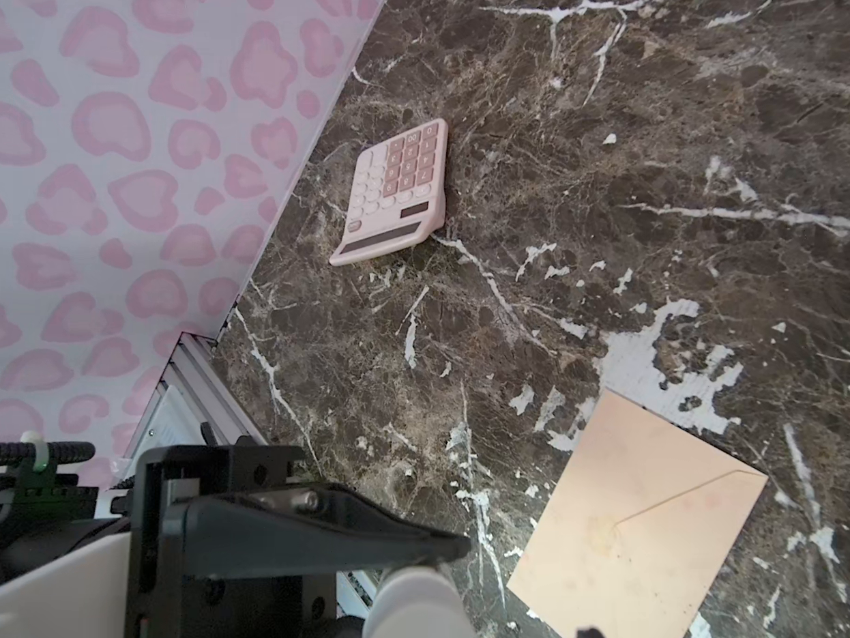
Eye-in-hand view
How far past the fingertips, in the pointing direction, is the pink calculator in meters?
~0.414 m
Need to know: does aligning with the pink calculator require a leftward move of the jaws?
Yes
